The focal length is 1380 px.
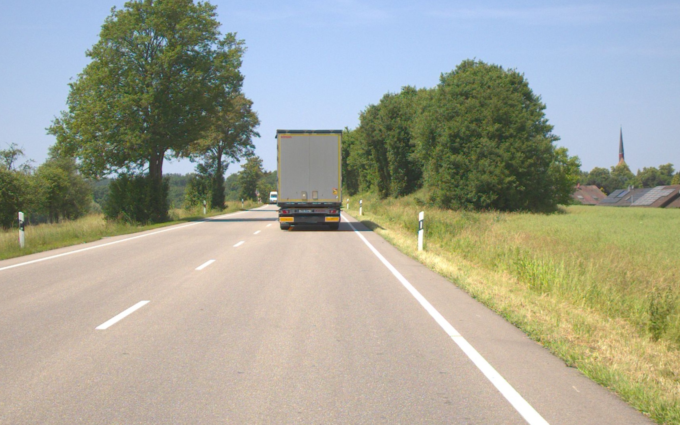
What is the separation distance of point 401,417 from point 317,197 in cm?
4379

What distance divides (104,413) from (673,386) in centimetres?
484

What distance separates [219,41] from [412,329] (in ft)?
203

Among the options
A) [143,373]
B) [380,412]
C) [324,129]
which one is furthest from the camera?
[324,129]

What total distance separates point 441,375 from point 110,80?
210 feet

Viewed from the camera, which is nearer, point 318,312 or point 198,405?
point 198,405

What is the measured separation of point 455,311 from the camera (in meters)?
17.8

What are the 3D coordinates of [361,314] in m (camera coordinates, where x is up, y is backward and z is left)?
(-1.30, -17.59, -0.27)

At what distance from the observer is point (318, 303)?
1904cm

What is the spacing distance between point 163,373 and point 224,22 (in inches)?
2692

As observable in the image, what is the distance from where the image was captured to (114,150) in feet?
240

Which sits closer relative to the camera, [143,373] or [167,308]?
[143,373]

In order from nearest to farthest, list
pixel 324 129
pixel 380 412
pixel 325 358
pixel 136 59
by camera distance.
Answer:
pixel 380 412 < pixel 325 358 < pixel 324 129 < pixel 136 59

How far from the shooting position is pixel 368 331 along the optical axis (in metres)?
15.3

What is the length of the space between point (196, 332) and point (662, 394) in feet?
19.9

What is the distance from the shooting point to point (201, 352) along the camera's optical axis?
42.7 feet

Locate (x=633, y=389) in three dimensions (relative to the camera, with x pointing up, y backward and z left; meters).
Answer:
(-1.34, -10.50, -2.23)

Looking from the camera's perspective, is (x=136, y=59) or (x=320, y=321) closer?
(x=320, y=321)

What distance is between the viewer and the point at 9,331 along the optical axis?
15.0 meters

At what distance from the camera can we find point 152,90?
7333 cm

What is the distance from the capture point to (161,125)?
7386 centimetres

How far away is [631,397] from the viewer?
10.3m

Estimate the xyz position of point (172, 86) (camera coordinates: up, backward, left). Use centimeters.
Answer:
(664, -7309, 890)
